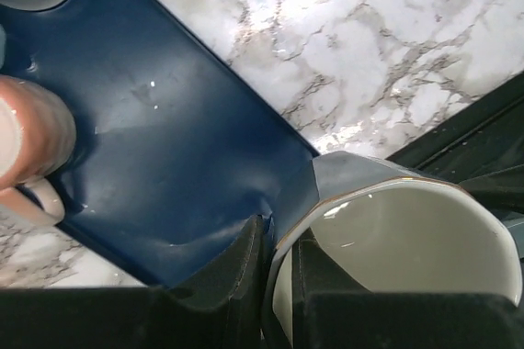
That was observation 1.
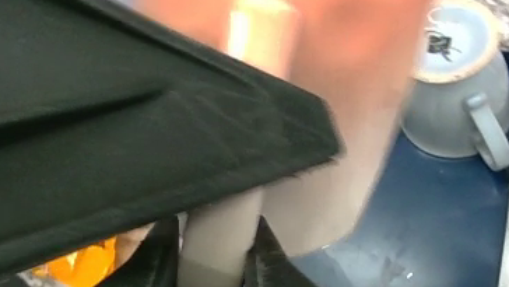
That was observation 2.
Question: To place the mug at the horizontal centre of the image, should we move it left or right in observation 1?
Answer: right

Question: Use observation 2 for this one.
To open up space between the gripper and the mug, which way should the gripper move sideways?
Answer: left

